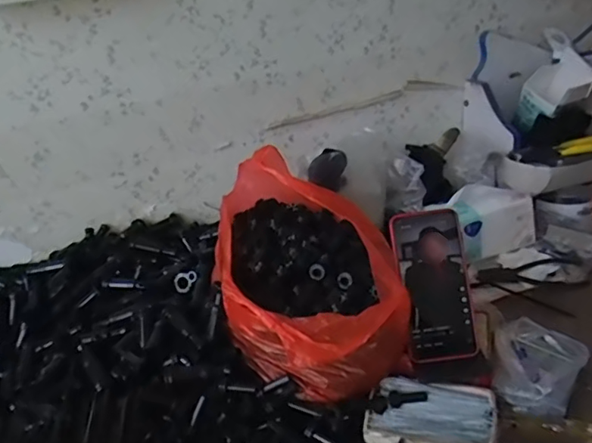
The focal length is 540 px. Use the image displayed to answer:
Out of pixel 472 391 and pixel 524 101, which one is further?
pixel 524 101

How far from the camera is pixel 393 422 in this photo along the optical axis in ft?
1.830

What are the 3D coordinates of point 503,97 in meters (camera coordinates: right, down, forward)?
(0.383, -0.230, 1.004)

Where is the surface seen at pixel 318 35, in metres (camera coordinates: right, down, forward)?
(0.035, -0.288, 0.843)

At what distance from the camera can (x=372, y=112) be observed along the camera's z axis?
0.936 metres

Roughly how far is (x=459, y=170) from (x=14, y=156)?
66.6 centimetres

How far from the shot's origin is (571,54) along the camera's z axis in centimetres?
95.2

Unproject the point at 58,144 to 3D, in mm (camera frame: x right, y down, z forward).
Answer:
(-331, -108, 758)

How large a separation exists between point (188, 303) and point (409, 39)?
1.879ft

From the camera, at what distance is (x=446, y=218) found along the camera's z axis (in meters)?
0.606

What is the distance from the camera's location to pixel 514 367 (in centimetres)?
61.8

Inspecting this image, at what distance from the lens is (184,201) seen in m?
0.860

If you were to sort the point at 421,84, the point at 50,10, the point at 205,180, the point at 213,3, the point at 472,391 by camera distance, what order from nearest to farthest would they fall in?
the point at 472,391
the point at 50,10
the point at 213,3
the point at 205,180
the point at 421,84

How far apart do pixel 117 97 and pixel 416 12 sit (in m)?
0.495

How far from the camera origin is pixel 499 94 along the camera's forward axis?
1.003 meters

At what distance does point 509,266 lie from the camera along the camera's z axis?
0.818m

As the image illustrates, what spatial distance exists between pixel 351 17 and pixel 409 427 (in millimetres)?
618

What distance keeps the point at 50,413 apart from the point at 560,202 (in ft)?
2.579

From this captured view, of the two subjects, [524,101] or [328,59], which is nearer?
[328,59]

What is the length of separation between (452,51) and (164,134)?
1.699ft

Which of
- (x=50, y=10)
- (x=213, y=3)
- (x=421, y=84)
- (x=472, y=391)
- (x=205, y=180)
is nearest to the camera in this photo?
(x=472, y=391)

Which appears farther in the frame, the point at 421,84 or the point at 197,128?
the point at 421,84

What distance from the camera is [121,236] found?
0.789 metres
